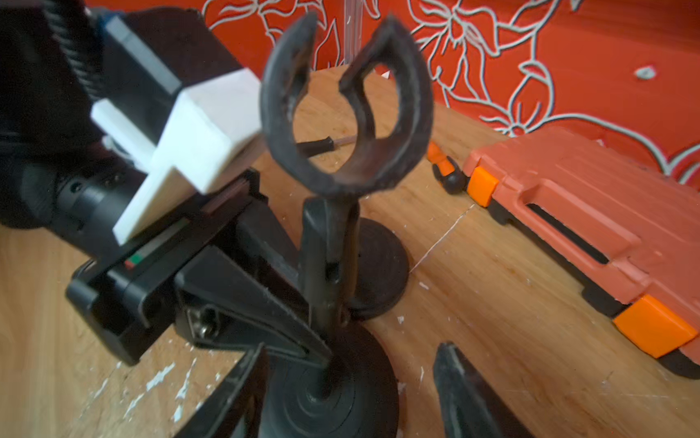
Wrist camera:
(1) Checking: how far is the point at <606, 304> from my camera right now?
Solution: 10.0 in
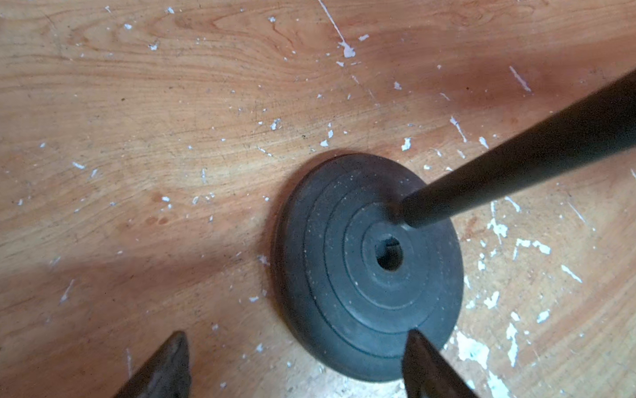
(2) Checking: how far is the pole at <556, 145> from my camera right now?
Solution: 3.4 in
